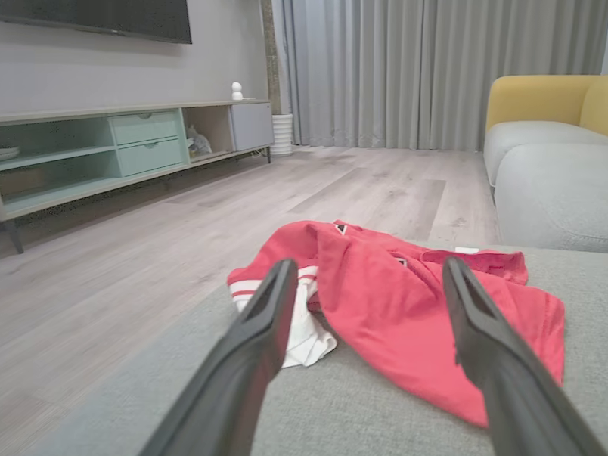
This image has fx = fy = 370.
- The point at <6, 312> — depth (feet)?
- Around 3.9 ft.
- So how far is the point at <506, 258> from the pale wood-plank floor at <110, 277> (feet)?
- Around 4.3 ft.
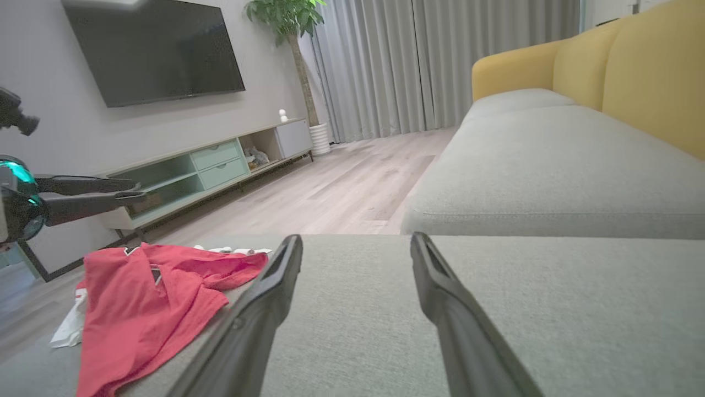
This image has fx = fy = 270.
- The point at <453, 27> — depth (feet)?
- Around 9.4 ft.
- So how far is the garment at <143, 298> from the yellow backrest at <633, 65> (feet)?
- Around 4.6 ft.
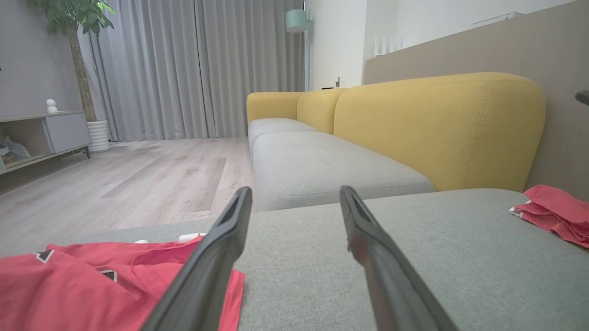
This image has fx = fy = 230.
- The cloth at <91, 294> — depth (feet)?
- Around 0.7 ft.
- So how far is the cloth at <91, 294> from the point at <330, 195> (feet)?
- Around 1.8 ft.
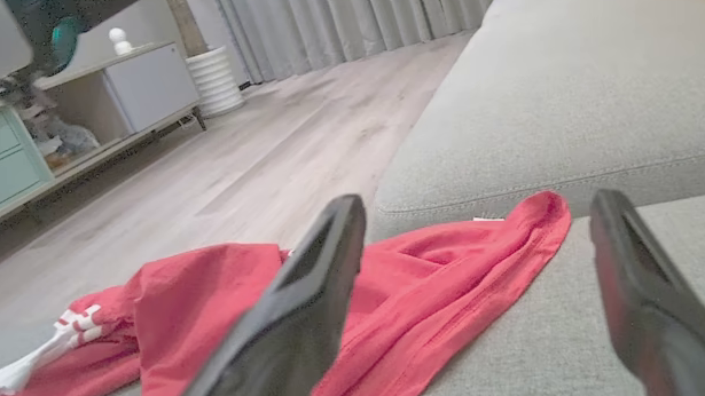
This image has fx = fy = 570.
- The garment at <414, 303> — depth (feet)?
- Around 1.0 ft.
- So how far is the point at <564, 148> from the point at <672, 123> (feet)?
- Around 0.4 ft.
